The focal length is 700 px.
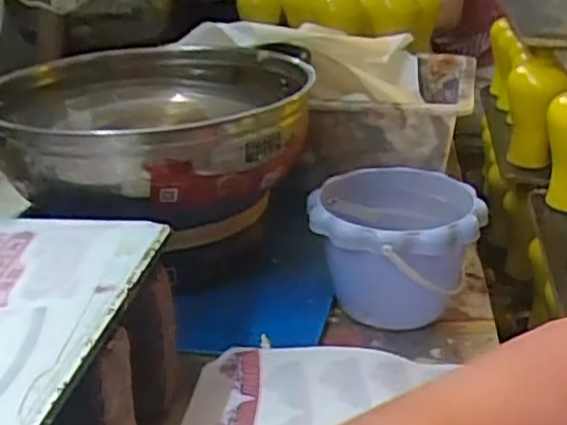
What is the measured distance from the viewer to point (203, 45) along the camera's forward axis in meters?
0.91

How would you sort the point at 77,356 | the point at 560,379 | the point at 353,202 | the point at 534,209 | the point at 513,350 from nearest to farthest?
the point at 560,379, the point at 513,350, the point at 77,356, the point at 353,202, the point at 534,209

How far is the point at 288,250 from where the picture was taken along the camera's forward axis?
75.8cm

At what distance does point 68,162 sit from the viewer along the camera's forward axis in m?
0.58

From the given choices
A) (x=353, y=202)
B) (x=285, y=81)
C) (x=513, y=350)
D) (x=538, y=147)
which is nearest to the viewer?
(x=513, y=350)

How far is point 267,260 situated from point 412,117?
0.27 metres

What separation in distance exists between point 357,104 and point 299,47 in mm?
102

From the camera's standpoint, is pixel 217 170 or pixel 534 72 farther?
pixel 534 72

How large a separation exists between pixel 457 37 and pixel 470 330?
227.0 centimetres

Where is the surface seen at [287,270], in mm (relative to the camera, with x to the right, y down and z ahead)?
(4, 62, 757)

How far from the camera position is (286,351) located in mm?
620

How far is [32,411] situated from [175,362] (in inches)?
9.49

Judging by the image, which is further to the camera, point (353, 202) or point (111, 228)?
point (353, 202)

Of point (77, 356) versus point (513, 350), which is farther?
point (77, 356)

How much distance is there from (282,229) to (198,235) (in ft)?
0.36

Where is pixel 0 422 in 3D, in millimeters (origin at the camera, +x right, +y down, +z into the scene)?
(-144, 107, 360)

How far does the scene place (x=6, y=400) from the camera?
1.228ft

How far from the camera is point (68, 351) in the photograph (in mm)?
410

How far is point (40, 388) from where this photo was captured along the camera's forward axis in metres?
0.38

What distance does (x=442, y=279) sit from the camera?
62.1 cm

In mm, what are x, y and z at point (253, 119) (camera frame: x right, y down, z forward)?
(-26, -80, 612)

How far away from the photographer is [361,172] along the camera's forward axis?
0.72m

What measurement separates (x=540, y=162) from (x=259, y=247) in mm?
775
